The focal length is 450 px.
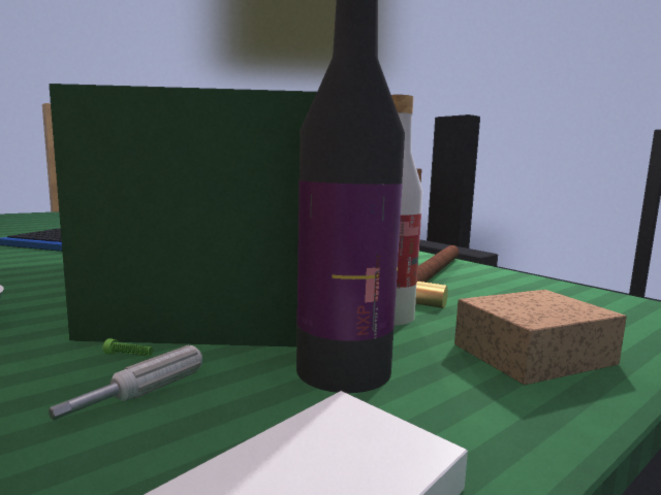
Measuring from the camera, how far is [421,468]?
0.21m

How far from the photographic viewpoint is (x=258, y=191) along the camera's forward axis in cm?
38.1

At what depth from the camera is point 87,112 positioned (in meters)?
0.37

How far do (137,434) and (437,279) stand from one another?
18.93 inches

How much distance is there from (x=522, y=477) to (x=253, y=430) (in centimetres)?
15.4

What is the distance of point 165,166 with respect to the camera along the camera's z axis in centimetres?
37.7

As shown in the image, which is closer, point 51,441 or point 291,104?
point 51,441

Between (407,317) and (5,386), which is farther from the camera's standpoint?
(407,317)

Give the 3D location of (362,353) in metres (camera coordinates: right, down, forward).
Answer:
(0.022, 0.075, 0.323)

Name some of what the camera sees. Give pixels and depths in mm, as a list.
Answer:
- screwdriver [137,380]: 305 mm
- bolt [126,349]: 374 mm
- box [539,334]: 342 mm

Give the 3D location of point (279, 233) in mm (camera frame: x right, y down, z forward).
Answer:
(-44, -12, 388)

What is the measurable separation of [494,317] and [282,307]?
7.05 inches

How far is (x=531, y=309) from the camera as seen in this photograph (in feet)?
1.27

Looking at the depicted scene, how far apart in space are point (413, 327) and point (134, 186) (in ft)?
0.97

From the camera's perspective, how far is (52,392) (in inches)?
12.45

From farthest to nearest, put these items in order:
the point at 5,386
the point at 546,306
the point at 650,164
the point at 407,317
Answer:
the point at 650,164, the point at 407,317, the point at 546,306, the point at 5,386

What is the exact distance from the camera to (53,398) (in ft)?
1.01

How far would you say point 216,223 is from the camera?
1.267ft
